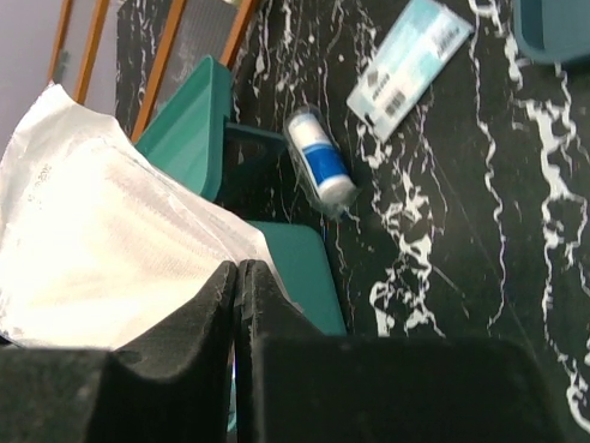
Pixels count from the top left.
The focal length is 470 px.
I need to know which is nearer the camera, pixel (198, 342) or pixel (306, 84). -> Pixel (198, 342)
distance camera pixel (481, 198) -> 320 millimeters
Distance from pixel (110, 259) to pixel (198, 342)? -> 81 millimeters
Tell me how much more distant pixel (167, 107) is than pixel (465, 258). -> 161 millimeters
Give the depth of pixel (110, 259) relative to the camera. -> 148 millimeters
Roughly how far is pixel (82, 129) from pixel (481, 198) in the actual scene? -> 260 millimeters
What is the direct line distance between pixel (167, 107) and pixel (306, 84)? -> 149 millimeters
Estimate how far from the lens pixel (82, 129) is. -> 141 millimeters
